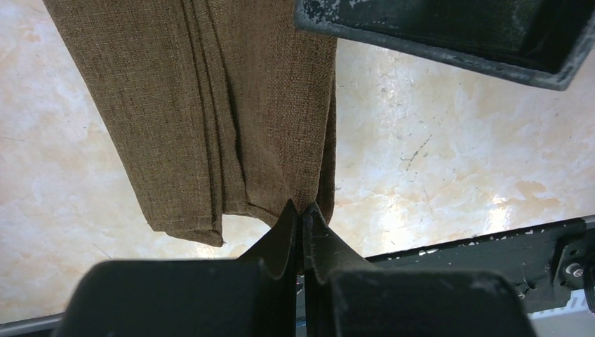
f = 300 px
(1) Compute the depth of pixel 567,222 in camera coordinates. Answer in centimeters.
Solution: 27.4 cm
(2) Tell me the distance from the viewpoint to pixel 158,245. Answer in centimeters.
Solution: 24.6 cm
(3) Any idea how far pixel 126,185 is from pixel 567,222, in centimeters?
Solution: 37.6 cm
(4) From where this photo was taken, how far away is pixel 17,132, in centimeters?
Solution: 19.3 cm
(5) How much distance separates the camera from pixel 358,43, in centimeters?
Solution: 18.7 cm
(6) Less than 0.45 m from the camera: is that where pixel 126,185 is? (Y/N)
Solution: Y
